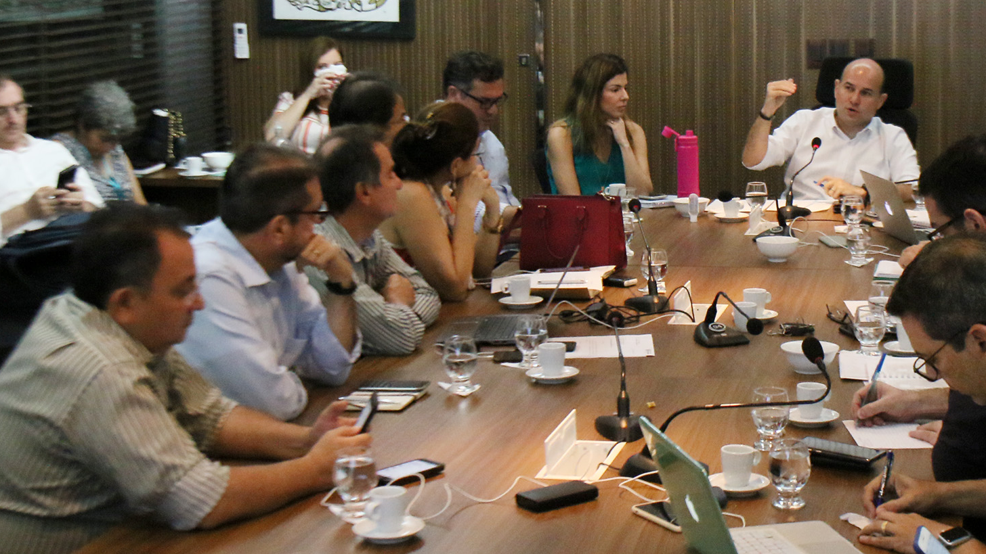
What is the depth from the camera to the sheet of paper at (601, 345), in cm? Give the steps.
Opposite edges: (547, 341), (652, 337)
Real size across the view ≈ 27.4 cm
Size in pixels = √((652 − 547)² + (341 − 337)²) = 105 px
Focal length ≈ 1200 px
Distance = focal length × real size ÷ size in pixels = 1200 × 27.4 ÷ 105 = 313.1 cm
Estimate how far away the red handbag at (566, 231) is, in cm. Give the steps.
Opposite edges: (521, 231), (624, 231)
Real size across the view ≈ 34.1 cm
Size in pixels = 624 − 521 = 103 px
Distance = focal length × real size ÷ size in pixels = 1200 × 34.1 ÷ 103 = 397.3 cm
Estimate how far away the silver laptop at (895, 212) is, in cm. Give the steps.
Opposite edges: (861, 171), (921, 239)
Real size across the view ≈ 34.9 cm
Size in pixels = √((921 − 861)² + (239 − 171)²) = 91 px
Distance = focal length × real size ÷ size in pixels = 1200 × 34.9 ÷ 91 = 460.2 cm
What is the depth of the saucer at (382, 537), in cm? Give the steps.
Opposite edges: (352, 530), (425, 525)
Real size across the view ≈ 11.8 cm
Size in pixels = √((425 − 352)² + (530 − 525)²) = 73 px
Distance = focal length × real size ÷ size in pixels = 1200 × 11.8 ÷ 73 = 194.0 cm
